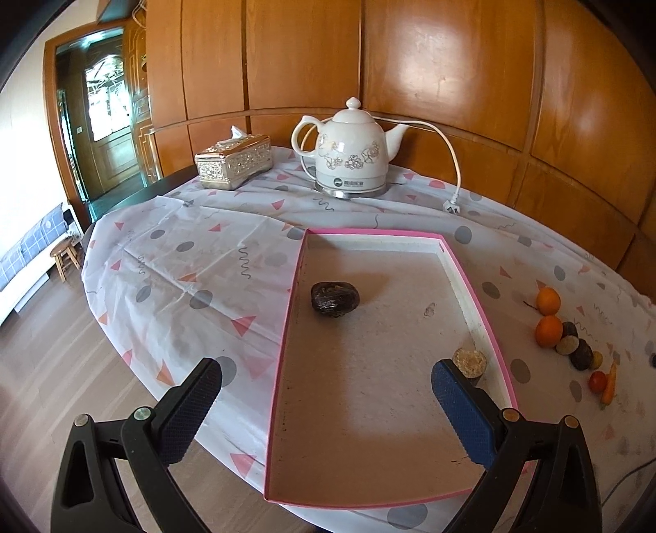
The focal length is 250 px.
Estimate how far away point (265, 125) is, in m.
0.634
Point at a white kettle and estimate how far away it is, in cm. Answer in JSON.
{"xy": [353, 152], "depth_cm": 40.5}
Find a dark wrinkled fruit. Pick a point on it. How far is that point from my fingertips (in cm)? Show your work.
Where the fingertips would meet: at (325, 351), depth ≈ 13.1 cm
Dark wrinkled fruit: at (334, 298), depth ≈ 22.8 cm
Ahead = object depth − fingertip depth = 22.8 − 13.1 = 9.7 cm
Right of the fingertips ≈ 0.8 cm
Down from the fingertips ≈ -2.3 cm
Distance = √(ahead² + right² + down²) = √(9.7² + 0.8² + (-2.3)²) = 10.0 cm
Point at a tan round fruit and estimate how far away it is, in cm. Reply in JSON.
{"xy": [472, 362], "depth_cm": 18.1}
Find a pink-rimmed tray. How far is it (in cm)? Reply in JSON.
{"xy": [287, 328], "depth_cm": 20.5}
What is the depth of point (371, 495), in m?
0.129
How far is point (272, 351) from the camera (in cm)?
22.2
